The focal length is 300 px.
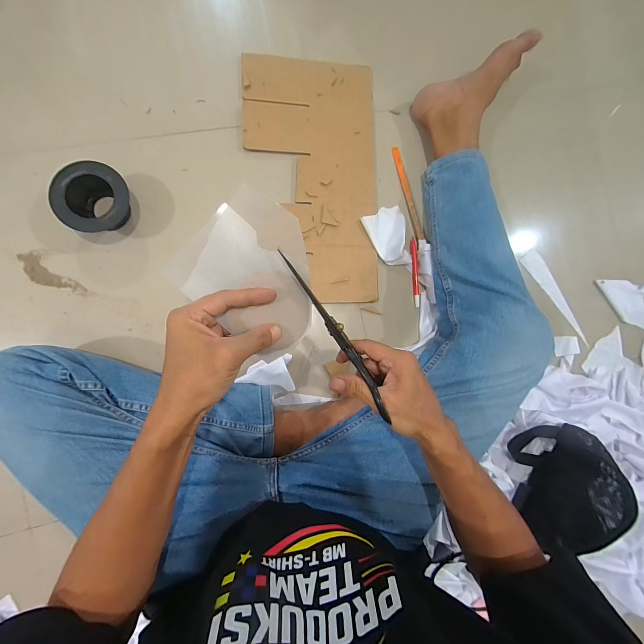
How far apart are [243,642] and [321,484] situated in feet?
0.65

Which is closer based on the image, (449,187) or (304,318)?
(304,318)

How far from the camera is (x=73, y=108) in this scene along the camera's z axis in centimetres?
51.1

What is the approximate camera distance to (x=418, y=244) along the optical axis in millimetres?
568

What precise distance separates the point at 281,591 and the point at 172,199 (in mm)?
572

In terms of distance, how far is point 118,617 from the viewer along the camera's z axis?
0.27 meters

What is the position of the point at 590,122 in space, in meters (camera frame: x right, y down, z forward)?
(0.583, -0.432, 0.641)

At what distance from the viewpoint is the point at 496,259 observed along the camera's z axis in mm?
477

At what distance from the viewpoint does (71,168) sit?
0.45 m

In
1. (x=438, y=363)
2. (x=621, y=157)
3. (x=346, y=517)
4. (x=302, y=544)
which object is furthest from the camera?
(x=621, y=157)

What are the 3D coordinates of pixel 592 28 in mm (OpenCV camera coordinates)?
(1054, -1143, 1151)

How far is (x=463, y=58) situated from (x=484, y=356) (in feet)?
2.00

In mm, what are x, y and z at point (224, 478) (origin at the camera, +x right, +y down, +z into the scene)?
(-129, 207, 392)

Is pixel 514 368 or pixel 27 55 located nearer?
pixel 514 368

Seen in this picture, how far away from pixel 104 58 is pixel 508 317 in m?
0.81

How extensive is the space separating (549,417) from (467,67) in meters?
0.72

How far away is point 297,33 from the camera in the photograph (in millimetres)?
574

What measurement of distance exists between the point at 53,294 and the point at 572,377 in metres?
0.96

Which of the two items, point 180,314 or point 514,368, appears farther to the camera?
point 514,368

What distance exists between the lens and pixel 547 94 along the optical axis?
2.099 ft

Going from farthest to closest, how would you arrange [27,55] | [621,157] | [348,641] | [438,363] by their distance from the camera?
[621,157] > [27,55] > [438,363] > [348,641]

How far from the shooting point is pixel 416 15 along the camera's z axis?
24.94 inches

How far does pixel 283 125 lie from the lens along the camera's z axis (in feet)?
1.79
